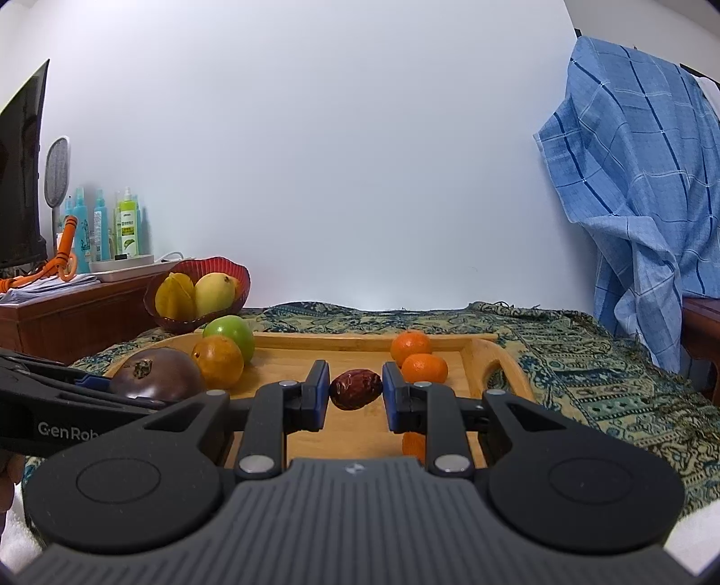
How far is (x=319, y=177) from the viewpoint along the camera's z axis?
2.414 ft

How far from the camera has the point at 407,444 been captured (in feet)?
0.548

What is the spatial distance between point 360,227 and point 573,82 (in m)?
0.621

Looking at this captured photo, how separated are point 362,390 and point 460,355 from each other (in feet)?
0.817

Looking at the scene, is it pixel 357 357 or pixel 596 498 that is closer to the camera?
pixel 596 498

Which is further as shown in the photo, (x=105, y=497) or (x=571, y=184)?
(x=571, y=184)

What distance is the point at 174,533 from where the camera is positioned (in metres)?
0.035

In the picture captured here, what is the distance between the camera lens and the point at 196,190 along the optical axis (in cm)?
80.1

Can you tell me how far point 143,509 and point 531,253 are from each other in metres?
0.772

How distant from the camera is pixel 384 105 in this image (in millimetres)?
680

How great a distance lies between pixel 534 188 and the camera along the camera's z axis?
0.647 m

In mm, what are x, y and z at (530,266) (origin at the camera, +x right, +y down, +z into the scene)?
(388, -47, 678)

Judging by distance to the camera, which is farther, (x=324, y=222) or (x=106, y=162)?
(x=106, y=162)

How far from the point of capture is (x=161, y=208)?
2.733 ft

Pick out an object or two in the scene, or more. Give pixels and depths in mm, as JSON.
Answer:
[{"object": "red date", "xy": [356, 389], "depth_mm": 127}, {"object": "tomato", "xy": [155, 374], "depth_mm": 152}, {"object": "tray", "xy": [477, 360], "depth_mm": 304}]

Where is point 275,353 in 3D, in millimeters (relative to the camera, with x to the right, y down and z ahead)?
(-96, 77, 382)

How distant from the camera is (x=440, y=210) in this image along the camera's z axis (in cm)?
69.9

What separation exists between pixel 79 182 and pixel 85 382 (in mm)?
1245
